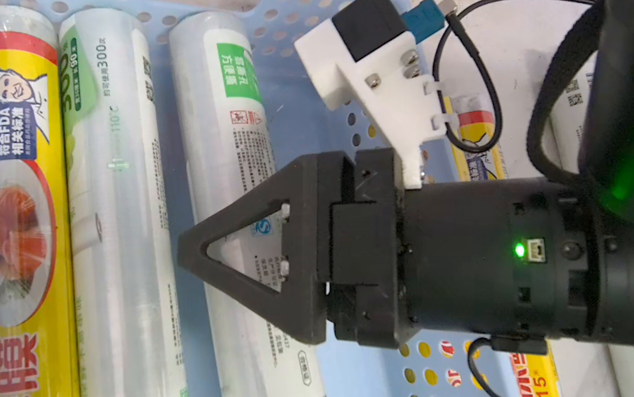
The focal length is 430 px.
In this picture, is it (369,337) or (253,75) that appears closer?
(369,337)

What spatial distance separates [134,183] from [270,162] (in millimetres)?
74

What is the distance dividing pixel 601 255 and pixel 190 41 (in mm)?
198

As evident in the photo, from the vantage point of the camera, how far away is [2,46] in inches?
6.97

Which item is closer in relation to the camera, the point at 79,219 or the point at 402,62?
the point at 79,219

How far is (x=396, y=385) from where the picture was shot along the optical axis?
0.296 metres

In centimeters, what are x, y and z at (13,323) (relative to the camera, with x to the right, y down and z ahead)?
(-12.4, 4.8, 15.3)

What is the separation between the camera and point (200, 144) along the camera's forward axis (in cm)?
21.8

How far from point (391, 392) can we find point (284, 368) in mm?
128

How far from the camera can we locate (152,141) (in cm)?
20.8

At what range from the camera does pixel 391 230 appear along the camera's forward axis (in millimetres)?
159

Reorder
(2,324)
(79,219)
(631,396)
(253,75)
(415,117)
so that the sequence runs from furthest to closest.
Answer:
1. (631,396)
2. (253,75)
3. (415,117)
4. (79,219)
5. (2,324)

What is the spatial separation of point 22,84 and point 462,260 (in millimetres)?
200

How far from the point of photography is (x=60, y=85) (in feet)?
0.638

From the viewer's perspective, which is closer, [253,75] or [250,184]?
[250,184]

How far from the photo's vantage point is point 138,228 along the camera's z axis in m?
0.190

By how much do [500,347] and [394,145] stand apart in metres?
0.086

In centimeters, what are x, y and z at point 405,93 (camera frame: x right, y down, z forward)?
(3.7, -4.5, 21.1)

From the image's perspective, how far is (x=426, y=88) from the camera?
209mm

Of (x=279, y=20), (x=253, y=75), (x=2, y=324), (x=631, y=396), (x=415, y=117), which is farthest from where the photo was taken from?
(x=631, y=396)

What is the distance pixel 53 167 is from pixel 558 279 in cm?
20.2

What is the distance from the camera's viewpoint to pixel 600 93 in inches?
5.57

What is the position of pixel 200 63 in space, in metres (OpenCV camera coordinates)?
(-0.064, -0.069, 0.227)
